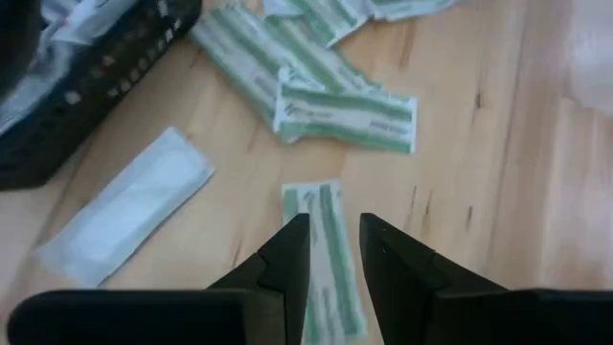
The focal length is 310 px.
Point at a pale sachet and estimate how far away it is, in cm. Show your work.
Pixel: (169, 172)
Edge pixels: (104, 188), (148, 235)
Apparent size = √((148 - 104)² + (235 - 188)²) = 64 px
Real size ≈ 3.3 cm
Distance from the camera = focal length · real size / apparent size = 310 · 3.3 / 64 = 16.0 cm
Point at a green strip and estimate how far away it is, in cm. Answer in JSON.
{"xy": [318, 97], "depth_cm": 16.7}
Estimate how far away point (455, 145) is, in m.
0.19
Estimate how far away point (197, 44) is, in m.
0.18
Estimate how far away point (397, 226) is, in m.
0.17
